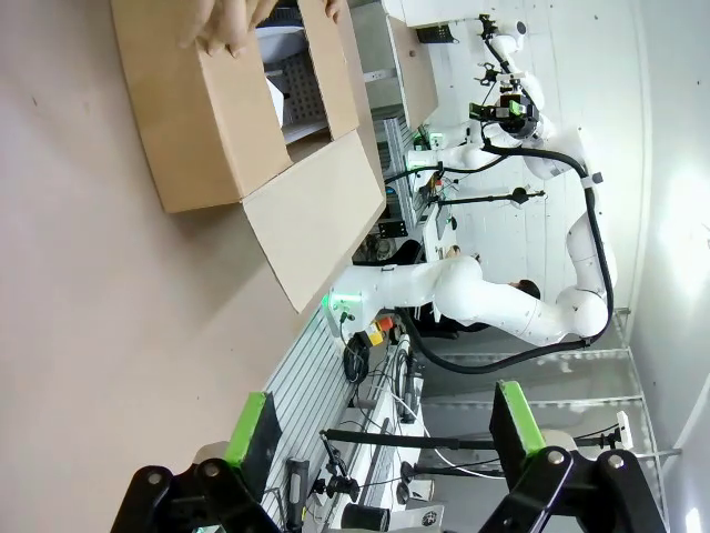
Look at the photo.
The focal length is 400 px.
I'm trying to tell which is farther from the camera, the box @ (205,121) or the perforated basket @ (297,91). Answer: the perforated basket
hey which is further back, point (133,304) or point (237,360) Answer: point (237,360)
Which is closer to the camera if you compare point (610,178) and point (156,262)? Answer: point (156,262)
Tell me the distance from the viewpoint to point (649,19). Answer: approx. 1.938 meters
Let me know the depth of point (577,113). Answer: approx. 2.559 meters
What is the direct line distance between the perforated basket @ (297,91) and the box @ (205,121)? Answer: approx. 0.312 meters
